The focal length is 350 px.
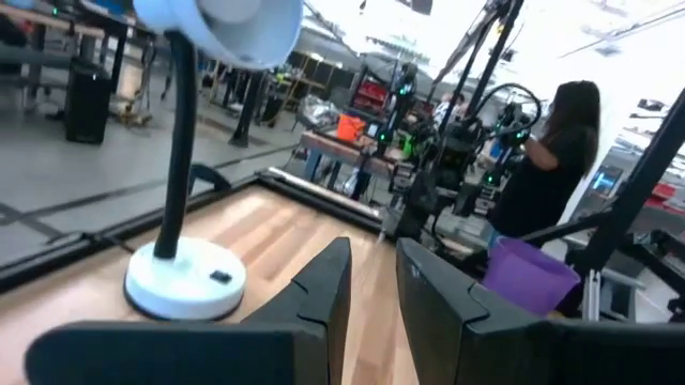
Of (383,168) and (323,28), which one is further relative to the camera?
(323,28)

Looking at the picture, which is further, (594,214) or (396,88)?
(396,88)

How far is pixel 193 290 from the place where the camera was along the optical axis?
1.172ft

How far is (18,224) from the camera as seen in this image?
172.7cm

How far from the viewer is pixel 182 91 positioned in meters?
0.344

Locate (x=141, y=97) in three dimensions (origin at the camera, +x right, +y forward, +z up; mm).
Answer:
(-2487, 4211, 1195)

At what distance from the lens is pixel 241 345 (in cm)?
3.5

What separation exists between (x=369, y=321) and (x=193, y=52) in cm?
38.2

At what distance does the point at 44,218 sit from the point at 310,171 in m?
1.447

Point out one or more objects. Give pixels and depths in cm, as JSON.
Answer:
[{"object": "person", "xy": [546, 160], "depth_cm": 167.1}]

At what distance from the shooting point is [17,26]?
9.710 ft

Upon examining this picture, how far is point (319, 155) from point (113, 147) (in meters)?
2.284

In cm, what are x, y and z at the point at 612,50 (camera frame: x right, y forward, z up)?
(348.2, 445.4, 188.1)

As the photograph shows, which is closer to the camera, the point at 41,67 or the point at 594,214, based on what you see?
the point at 594,214

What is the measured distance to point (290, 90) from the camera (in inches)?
205.88

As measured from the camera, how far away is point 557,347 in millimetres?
37

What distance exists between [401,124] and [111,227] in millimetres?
1925

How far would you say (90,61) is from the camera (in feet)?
10.298
